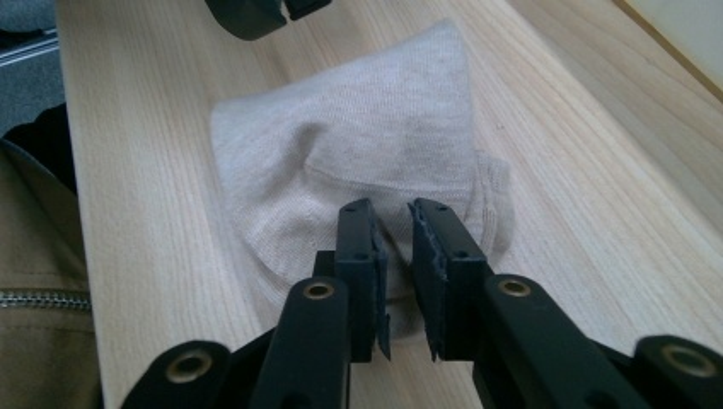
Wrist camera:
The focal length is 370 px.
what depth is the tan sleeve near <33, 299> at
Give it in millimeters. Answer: About 145mm.
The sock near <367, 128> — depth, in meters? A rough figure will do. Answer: About 0.10m.
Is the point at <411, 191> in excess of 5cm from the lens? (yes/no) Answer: Yes.
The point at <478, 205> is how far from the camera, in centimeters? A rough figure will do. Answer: About 10cm.
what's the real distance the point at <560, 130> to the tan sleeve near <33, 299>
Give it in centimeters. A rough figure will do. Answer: About 22cm.
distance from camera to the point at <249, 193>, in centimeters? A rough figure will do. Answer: About 11cm.
